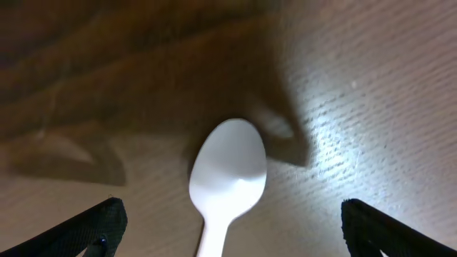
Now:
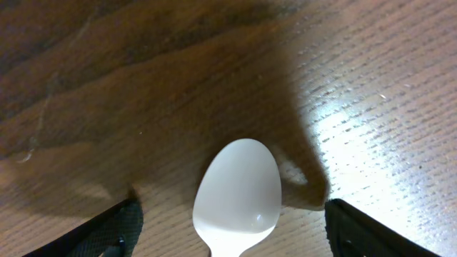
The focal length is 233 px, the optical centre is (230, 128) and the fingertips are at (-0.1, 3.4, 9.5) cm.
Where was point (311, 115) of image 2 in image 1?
[293, 99]
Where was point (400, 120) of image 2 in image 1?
[368, 105]
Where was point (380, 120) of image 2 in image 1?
[352, 105]
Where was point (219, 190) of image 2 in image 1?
[213, 163]
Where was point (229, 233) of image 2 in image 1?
[221, 200]
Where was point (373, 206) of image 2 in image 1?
[346, 181]
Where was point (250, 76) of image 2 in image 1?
[241, 65]
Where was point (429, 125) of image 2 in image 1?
[392, 110]
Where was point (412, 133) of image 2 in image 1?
[378, 117]
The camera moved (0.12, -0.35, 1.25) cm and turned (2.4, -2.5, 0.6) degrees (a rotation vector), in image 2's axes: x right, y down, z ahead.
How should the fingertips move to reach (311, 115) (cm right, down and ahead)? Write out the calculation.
Match in image 1: (293, 99)
Lens distortion: small
Without the rotation = (293, 99) rotated by (-2.4, 2.5, -0.6) degrees = (303, 108)
Disparity in x = 303 − 311 = -8 px, too small to triangulate
Depth ≈ 8.2 cm
Right of the camera = (x − centre x) × depth ÷ focal length = (311 − 230) × 8.2 ÷ 233 = 2.9 cm
Down from the camera = (y − centre y) × depth ÷ focal length = (115 − 128) × 8.2 ÷ 233 = -0.5 cm
Offset = (right, down, depth) − fingertips = (2.9, -0.5, 8.2) − (-0.1, 3.4, 9.5) = (3.0, -3.9, -1.3) cm
Between the fingers? no
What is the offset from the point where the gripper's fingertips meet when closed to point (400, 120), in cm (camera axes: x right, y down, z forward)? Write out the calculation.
Match in image 1: (368, 105)
Lens distortion: small
Without the rotation = (368, 105) rotated by (-2.4, 2.5, -0.6) degrees = (381, 113)
Disparity in x = 381 − 400 = -19 px
Pixels from centre = 381 − 230 = 151 px
Depth = (focal length × move right − pixels from centre × move ahead) ÷ disparity = (233 × 0.12 − 151 × 1.25) ÷ (-19) = (27.96 − 188.75) ÷ (-19) = -160.79 ÷ (-19) = 8.5 cm
Right of the camera = (x − centre x) × depth ÷ focal length = (400 − 230) × 8.5 ÷ 233 = 6.2 cm
Down from the camera = (y − centre y) × depth ÷ focal length = (120 − 128) × 8.5 ÷ 233 = -0.3 cm
Offset = (right, down, depth) − fingertips = (6.2, -0.3, 8.5) − (-0.1, 3.4, 9.5) = (6.3, -3.7, -1.0) cm
Between the fingers? no
